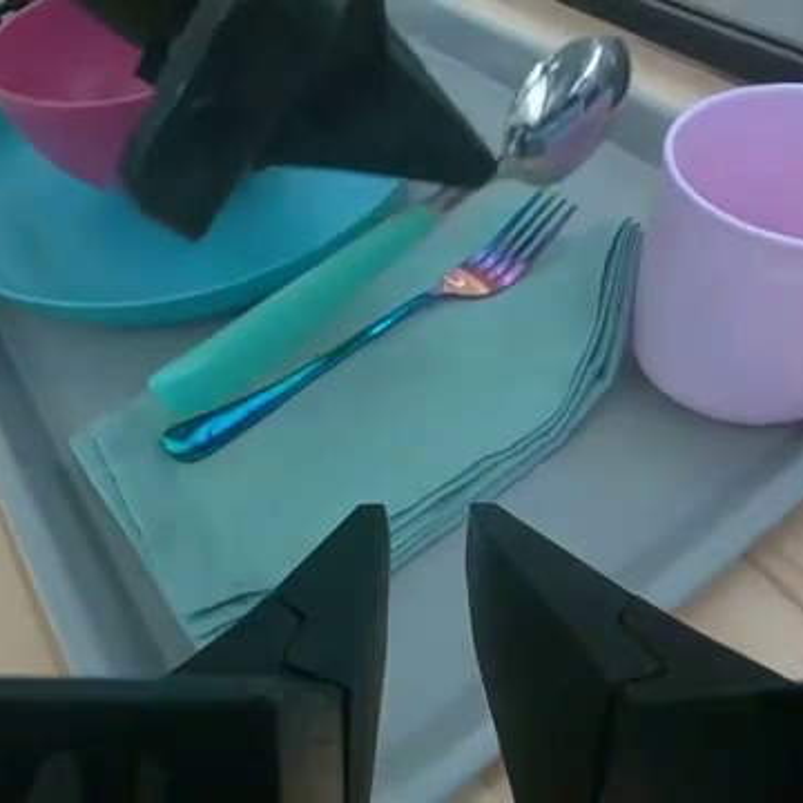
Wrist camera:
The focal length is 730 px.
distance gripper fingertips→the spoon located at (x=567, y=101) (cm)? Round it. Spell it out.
Eighteen centimetres.

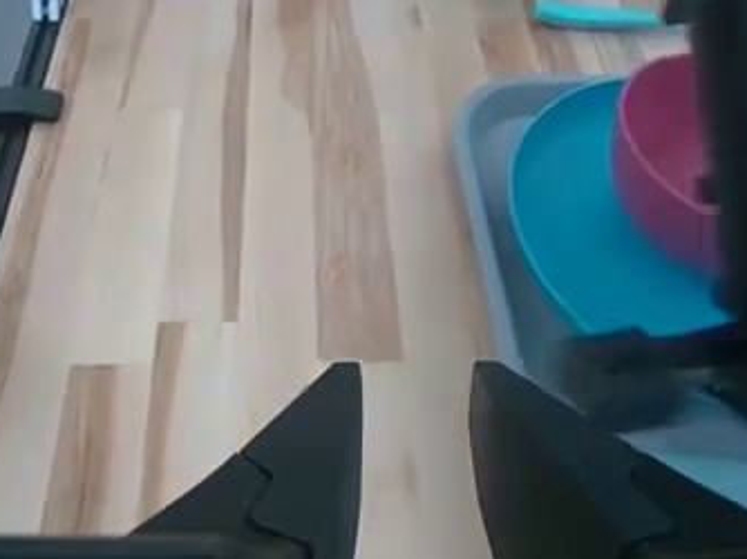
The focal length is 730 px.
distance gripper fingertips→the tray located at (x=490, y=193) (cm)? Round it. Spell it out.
Thirty-eight centimetres.

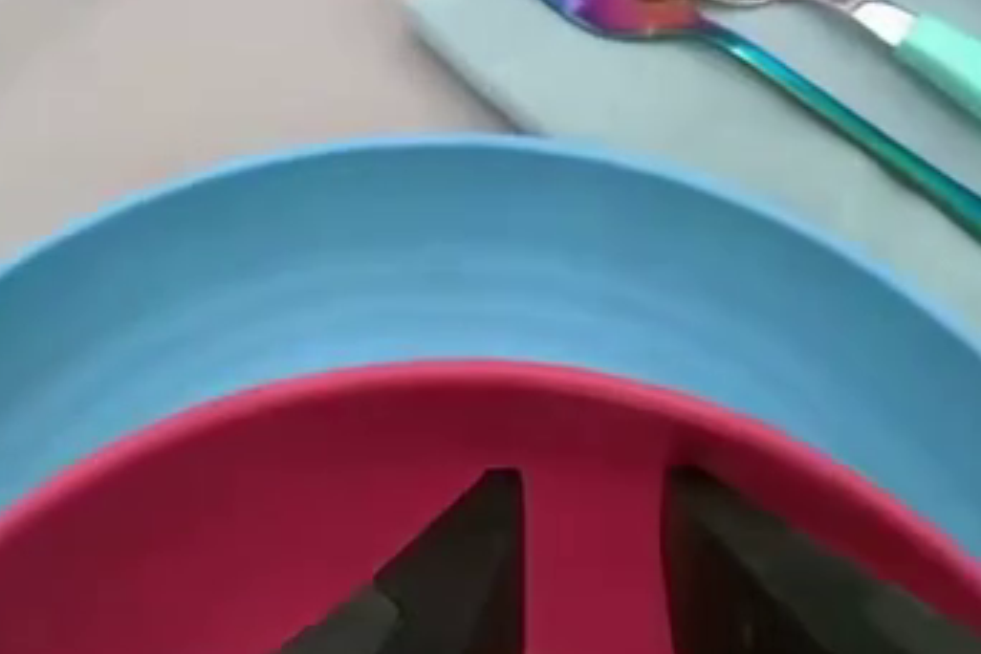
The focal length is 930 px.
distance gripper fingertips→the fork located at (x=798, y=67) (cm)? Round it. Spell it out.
Fourteen centimetres.

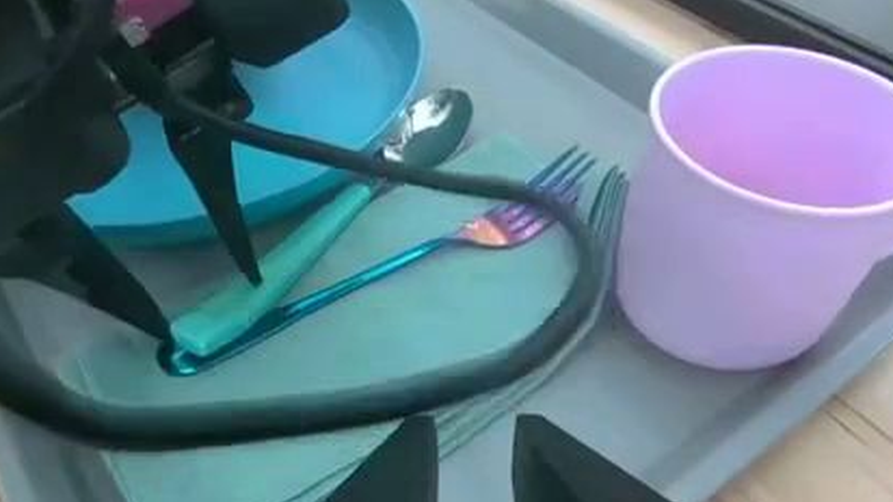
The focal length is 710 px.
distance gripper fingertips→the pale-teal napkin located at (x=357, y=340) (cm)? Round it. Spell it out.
Eighteen centimetres.

